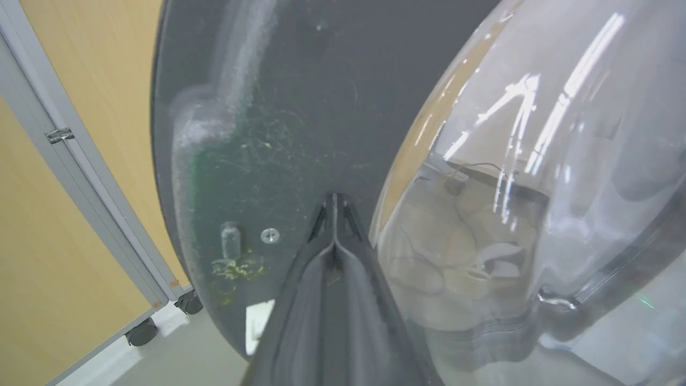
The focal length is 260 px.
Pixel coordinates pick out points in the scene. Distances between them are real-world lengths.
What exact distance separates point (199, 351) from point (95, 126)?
0.558 meters

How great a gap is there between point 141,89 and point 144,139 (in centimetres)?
8.8

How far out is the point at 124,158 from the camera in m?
0.463

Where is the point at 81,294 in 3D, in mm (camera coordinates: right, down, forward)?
(-542, 226, 520)

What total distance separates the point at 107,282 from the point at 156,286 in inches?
4.12

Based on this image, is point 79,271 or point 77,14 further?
point 79,271

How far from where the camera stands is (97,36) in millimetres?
370

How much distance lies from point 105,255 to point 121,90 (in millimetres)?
339

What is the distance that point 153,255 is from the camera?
582 millimetres

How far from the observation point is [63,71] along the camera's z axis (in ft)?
1.193

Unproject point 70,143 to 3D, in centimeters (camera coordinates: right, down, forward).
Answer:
(-44.0, -7.3, 40.6)

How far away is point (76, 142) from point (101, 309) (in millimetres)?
395

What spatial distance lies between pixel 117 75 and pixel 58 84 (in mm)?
79

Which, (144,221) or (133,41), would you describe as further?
(144,221)

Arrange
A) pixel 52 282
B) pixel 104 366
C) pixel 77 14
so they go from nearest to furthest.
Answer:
pixel 77 14
pixel 52 282
pixel 104 366

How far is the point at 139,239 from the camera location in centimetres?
54.6

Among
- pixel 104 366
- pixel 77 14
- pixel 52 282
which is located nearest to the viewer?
pixel 77 14

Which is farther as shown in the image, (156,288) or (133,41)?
(156,288)

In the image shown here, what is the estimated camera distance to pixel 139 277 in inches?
23.09

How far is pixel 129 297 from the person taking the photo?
0.595 metres

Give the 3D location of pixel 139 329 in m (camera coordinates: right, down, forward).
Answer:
(-0.526, 0.376, 0.664)

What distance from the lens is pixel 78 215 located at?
0.457 meters

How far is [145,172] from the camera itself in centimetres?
49.2
